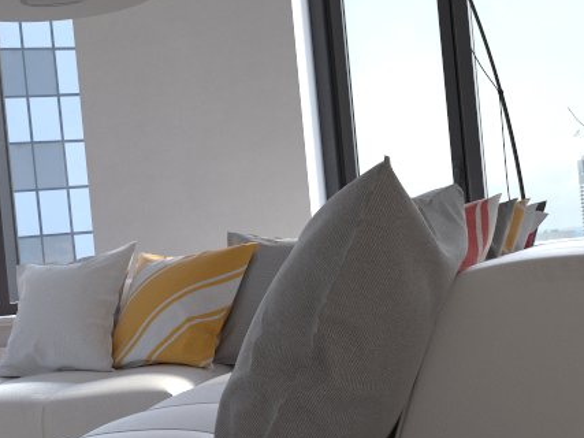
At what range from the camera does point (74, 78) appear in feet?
19.4

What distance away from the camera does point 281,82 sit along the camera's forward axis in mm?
5191

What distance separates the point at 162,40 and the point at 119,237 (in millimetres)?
882

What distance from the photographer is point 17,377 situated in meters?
4.24

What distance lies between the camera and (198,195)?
17.3 feet

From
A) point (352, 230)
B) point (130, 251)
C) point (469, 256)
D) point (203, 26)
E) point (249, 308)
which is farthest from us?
point (203, 26)

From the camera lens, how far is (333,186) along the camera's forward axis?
18.0 feet

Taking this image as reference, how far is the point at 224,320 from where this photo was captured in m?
4.03

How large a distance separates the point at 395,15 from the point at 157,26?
1068 mm

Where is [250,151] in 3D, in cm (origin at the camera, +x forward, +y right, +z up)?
(522, -18, 29)

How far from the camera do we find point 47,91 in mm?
5947

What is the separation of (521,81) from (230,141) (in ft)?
4.22

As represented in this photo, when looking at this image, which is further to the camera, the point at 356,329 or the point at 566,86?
the point at 566,86

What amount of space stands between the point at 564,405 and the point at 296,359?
1.13 ft

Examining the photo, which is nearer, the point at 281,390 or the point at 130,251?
the point at 281,390

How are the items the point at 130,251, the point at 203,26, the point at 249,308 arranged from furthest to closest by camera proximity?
the point at 203,26
the point at 130,251
the point at 249,308

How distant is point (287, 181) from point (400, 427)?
11.9ft

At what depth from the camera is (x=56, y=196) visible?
5.93 m

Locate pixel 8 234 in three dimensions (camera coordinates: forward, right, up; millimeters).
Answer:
(5922, -1403, -75)

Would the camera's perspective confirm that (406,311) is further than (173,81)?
No

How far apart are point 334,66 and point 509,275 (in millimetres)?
4126

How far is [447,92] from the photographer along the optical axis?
17.9 feet

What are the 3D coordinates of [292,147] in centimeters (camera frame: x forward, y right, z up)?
(518, 0, 30)
